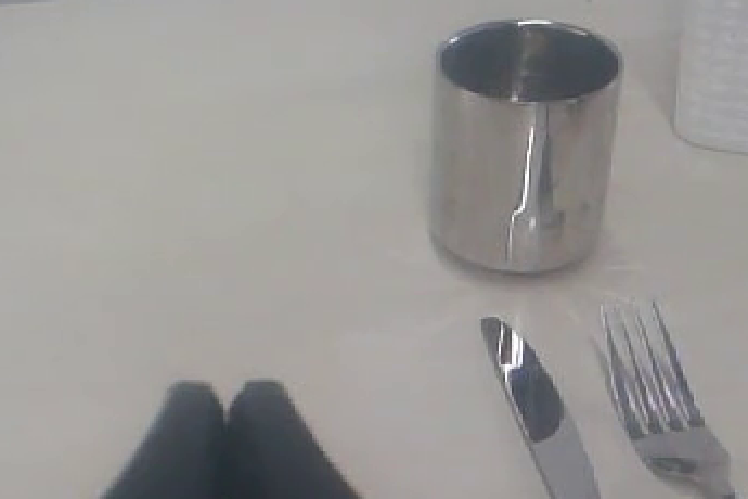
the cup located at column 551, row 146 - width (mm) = 65
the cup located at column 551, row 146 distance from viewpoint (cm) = 38.5
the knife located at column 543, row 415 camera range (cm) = 35.6
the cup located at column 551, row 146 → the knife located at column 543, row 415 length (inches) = 3.8
